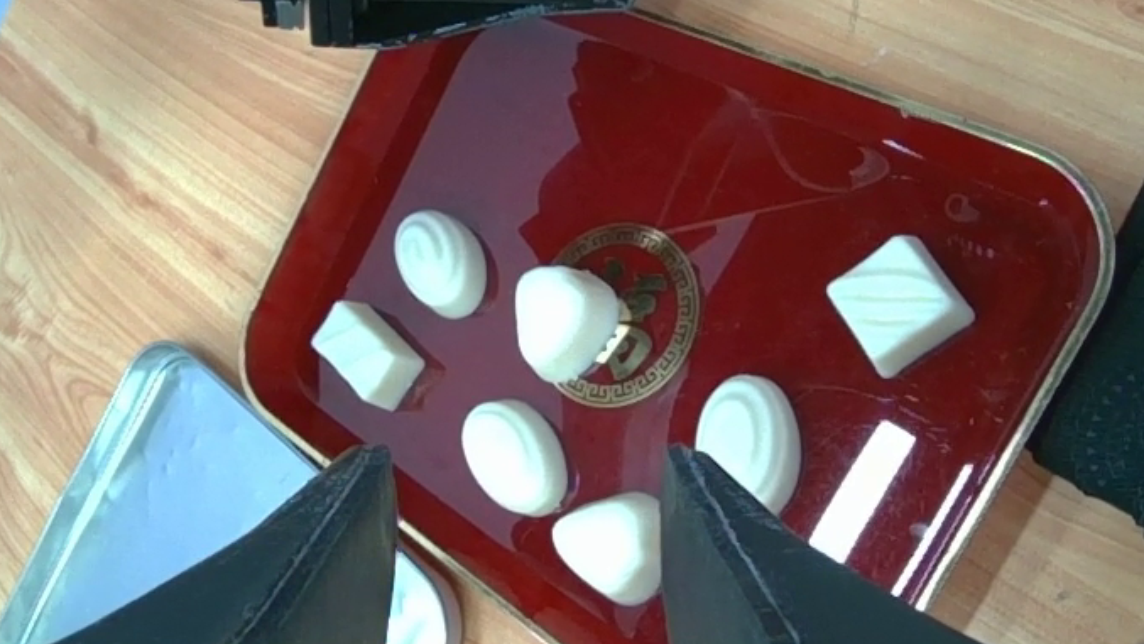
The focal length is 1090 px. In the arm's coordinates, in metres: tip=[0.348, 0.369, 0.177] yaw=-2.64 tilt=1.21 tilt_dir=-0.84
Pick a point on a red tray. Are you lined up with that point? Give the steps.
Red tray: at (565, 129)
Going straight down, the gripper lands at: (838, 554)
Offset right in the picture: about -0.075 m
Offset up in the picture: about 0.135 m
Picture right, in the arm's axes = (cos(yaw), sin(yaw)) = (cos(-2.64), sin(-2.64)) = (-0.877, -0.481)
Picture up, in the arm's axes = (-sin(yaw), cos(yaw)) = (0.481, -0.877)
Move = offset right * picture right + offset up * picture up = -0.075 * (-0.877, -0.481) + 0.135 * (0.481, -0.877) = (0.131, -0.082) m
Target = tip + move = (0.348, 0.369) + (0.131, -0.082) = (0.479, 0.287) m
Distance to move = sqrt(0.131^2 + (-0.082)^2) = 0.155 m
Lined up (within 0.02 m)? 0.155 >= 0.02, so no
